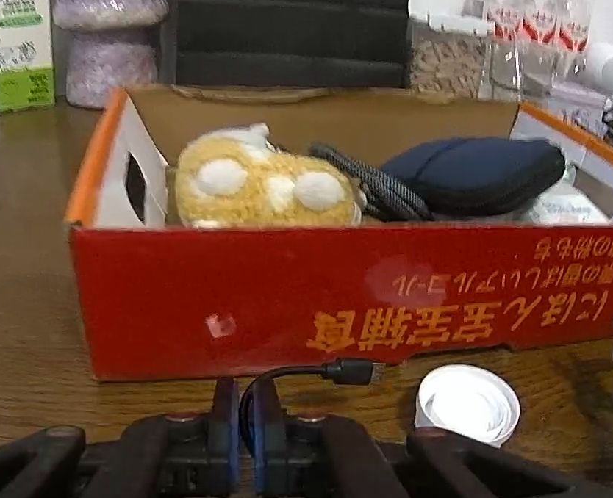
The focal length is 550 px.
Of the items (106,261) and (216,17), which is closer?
(106,261)

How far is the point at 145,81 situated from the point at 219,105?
0.830ft

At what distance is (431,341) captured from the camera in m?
0.231

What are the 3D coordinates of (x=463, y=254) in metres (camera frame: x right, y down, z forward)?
(0.061, 0.002, 0.208)

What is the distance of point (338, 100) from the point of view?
0.403 meters

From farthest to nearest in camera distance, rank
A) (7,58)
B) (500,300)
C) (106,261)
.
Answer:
(7,58), (500,300), (106,261)

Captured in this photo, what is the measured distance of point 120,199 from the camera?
24.3cm

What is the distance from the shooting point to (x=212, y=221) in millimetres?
290

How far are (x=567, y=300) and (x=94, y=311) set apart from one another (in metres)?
0.208

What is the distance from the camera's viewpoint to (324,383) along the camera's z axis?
0.224 metres

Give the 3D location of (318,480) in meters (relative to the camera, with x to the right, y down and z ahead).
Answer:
(0.003, 0.043, 0.096)

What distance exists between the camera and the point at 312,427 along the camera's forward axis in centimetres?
10.4

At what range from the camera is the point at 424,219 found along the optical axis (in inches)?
11.72

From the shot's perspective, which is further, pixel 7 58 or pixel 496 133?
pixel 7 58

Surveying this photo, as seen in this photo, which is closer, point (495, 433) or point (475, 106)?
point (495, 433)

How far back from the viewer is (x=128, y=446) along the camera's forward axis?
86 millimetres

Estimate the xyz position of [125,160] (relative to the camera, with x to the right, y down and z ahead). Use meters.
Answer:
(-0.097, -0.048, 0.281)

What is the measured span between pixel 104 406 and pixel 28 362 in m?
0.047

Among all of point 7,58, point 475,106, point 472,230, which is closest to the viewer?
point 472,230

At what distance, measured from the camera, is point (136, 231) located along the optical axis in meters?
0.175

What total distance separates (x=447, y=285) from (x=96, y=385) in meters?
0.149

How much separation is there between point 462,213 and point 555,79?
0.503 m

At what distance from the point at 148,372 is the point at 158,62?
49.6 cm
